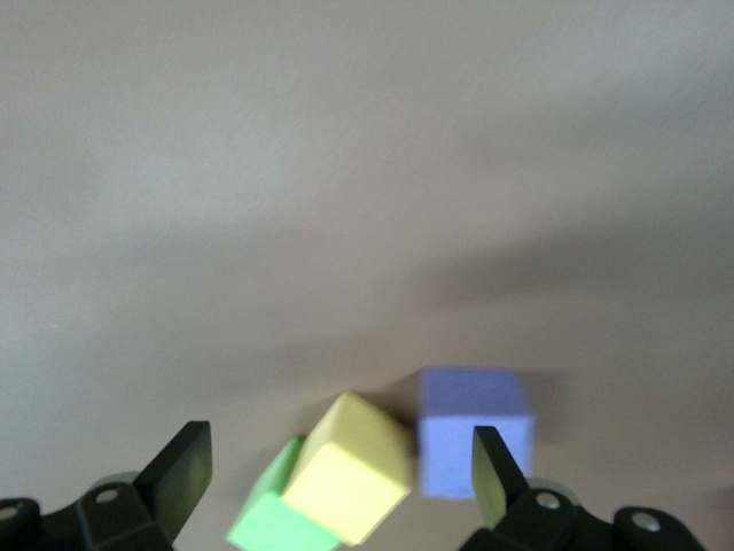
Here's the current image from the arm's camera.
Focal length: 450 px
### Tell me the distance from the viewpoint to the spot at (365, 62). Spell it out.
two hundred sixty-two millimetres

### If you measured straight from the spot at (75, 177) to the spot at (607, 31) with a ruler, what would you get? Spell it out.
three hundred forty-eight millimetres

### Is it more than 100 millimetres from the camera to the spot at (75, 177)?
yes

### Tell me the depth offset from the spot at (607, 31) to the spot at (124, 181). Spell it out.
sixty-two millimetres

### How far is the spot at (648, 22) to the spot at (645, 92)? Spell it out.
thirty-five millimetres

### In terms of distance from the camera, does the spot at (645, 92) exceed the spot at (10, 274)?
no

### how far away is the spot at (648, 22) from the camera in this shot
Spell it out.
two hundred thirty-eight millimetres

